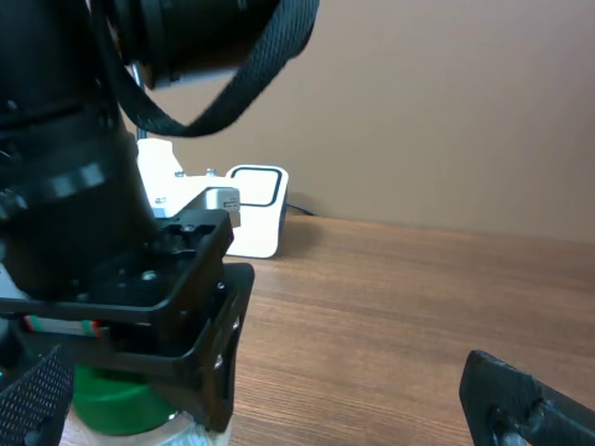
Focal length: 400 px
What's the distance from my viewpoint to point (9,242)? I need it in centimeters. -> Roughly 12.3 centimeters.
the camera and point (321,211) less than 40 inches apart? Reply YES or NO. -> YES.
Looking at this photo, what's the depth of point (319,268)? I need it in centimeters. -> Roughly 50.6 centimeters.
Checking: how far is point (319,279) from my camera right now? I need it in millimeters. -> Roughly 482 millimeters.
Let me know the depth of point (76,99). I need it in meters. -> Roughly 0.113 meters.
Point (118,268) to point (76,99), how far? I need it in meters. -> Roughly 0.056 meters.
